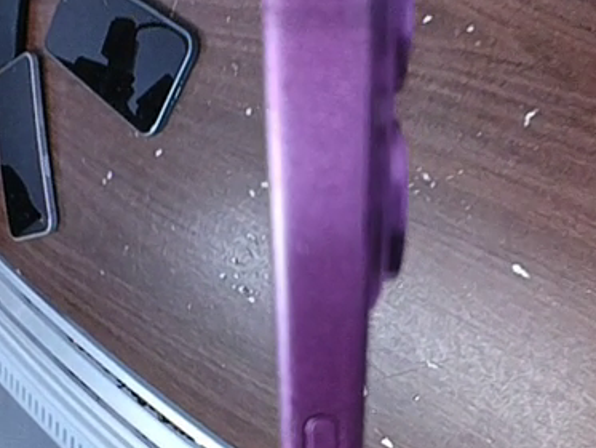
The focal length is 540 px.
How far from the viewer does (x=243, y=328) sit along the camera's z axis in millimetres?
311

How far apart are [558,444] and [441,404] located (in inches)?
2.47

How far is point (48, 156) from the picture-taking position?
15.34 inches

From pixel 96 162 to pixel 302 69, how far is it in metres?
0.354

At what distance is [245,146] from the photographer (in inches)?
11.74

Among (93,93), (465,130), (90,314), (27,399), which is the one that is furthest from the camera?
(27,399)

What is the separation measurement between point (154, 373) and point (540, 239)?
0.263 metres

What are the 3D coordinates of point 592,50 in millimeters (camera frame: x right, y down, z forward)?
(126, -77, 204)

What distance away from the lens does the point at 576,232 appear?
21.6cm

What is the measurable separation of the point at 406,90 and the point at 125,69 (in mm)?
187

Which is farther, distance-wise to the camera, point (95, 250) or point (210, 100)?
point (95, 250)

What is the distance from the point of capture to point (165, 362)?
348mm

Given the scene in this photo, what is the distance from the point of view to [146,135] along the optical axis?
33.6 cm

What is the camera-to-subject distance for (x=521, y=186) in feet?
0.743

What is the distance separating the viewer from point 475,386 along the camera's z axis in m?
0.244

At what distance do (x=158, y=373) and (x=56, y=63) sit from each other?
24.7 centimetres

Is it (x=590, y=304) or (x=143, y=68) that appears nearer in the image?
(x=590, y=304)

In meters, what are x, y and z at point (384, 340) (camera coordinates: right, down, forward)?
(0.043, 0.058, 0.267)

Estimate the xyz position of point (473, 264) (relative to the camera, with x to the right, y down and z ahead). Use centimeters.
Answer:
(8.1, 1.8, 24.1)

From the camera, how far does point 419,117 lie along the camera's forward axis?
24.8 cm

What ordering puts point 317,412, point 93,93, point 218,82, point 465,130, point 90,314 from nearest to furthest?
point 317,412
point 465,130
point 218,82
point 93,93
point 90,314

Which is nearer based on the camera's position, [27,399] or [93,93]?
[93,93]

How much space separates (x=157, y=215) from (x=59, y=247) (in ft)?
0.379
